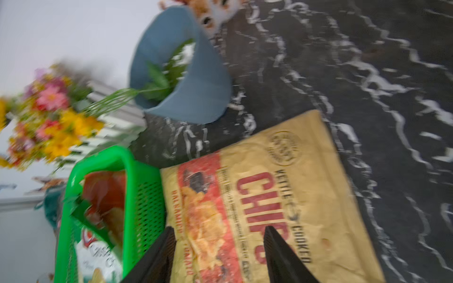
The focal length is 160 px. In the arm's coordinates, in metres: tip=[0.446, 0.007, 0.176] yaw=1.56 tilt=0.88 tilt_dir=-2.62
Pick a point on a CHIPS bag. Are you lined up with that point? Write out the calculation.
CHIPS bag: pixel (282, 195)
Going straight down, the gripper lands at: (276, 208)
Gap right in the image ≈ 0.009 m
Gap up in the image ≈ 0.016 m
Image right, in the arm's axes = (cos(yaw), sin(yaw)) = (cos(1.56), sin(1.56)) = (0.011, 1.000)
Image up, in the arm's axes = (-sin(yaw), cos(yaw)) = (-1.000, 0.011)
Move = gap right × image right + gap up × image up = 0.009 × (0.011, 1.000) + 0.016 × (-1.000, 0.011) = (-0.016, 0.009) m
Goal = tip + move = (0.446, 0.007) + (-0.016, 0.009) = (0.430, 0.016) m
Distance to move = √((-0.016)² + 0.009²) = 0.018 m
Lined up (within 0.02 m)? 0.018 < 0.02, so yes
